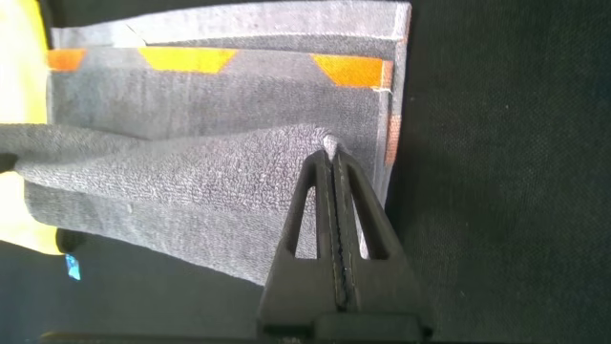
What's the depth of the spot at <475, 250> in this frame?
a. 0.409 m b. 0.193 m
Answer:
b
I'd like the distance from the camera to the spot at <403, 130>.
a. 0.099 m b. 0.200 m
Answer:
b
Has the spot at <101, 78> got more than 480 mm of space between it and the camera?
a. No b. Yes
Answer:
a
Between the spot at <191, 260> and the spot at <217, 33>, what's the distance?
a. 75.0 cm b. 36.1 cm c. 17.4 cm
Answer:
c
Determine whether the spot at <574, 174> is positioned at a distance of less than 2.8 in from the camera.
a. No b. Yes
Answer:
a
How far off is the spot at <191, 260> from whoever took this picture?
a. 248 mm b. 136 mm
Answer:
a
